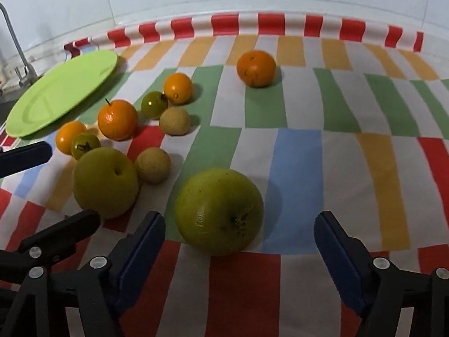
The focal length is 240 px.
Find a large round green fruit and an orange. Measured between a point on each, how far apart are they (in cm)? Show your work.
Large round green fruit: at (220, 205), depth ≈ 11.3 cm
Orange: at (118, 117), depth ≈ 19.5 cm
Offset in the image plane ≈ 11.3 cm
Depth offset = 19.5 - 11.3 = 8.2 cm
Distance = sqrt(offset in the image plane^2 + depth offset^2) = sqrt(11.3^2 + 8.2^2) = 14.0 cm
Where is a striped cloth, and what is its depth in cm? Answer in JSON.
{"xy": [360, 131], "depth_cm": 19.8}
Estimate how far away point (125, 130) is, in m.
0.200
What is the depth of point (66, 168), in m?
0.192
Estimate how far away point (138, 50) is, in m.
0.370
